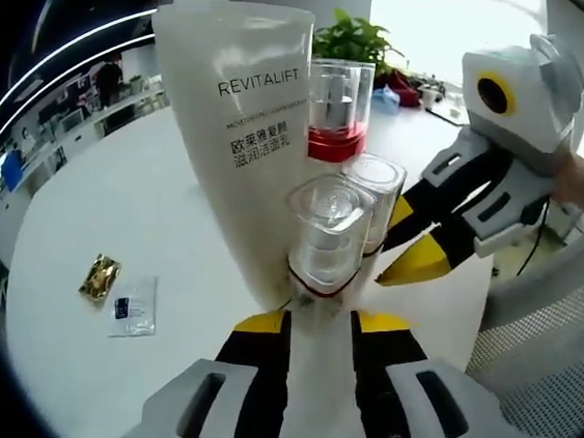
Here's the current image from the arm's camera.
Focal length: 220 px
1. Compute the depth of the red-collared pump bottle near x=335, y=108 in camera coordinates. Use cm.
roughly 9.2 centimeters
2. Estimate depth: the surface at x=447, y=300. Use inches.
roughly 6.2 inches
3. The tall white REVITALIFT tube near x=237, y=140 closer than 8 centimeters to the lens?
yes
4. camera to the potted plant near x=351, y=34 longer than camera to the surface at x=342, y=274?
yes
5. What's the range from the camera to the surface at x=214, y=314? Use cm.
roughly 16.5 centimeters
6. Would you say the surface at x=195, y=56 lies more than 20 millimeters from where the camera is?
yes
